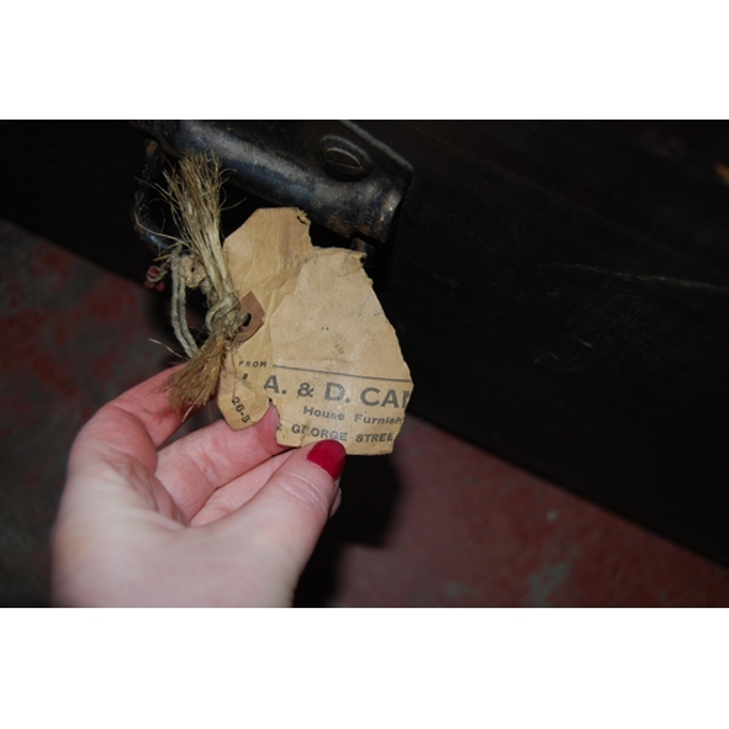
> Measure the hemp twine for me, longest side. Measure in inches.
3.3 in
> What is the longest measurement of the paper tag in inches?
3.5 in
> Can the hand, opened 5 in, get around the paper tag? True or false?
True
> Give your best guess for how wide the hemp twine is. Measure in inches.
0.7 in
